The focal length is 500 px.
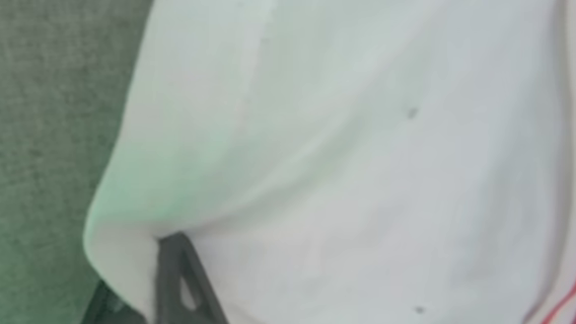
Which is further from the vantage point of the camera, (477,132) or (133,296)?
(477,132)

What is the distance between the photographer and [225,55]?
0.079 metres

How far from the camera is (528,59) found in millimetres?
116

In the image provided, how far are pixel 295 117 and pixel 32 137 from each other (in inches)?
1.72

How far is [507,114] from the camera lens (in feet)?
0.388

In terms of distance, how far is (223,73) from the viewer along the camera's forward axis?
0.262 feet

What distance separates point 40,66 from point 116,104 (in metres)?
0.013

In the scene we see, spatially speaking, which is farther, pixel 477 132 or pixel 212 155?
pixel 477 132

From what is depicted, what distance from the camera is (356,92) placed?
0.310 ft

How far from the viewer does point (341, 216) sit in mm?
104

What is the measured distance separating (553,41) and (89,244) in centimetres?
10.1

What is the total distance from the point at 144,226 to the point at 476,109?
0.236ft

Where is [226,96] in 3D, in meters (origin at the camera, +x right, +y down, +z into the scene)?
(-0.010, -0.011, 0.081)

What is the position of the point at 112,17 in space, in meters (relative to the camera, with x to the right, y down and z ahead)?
(-0.025, -0.021, 0.069)

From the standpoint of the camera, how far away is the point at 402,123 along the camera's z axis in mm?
103

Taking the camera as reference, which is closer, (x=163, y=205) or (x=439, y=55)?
(x=163, y=205)

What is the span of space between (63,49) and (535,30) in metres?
0.093

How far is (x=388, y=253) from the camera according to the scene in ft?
0.377

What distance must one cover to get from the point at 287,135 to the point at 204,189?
0.017 m

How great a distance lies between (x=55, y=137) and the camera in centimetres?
6.9

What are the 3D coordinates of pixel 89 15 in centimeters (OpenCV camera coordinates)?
(-2.8, -2.1, 6.7)
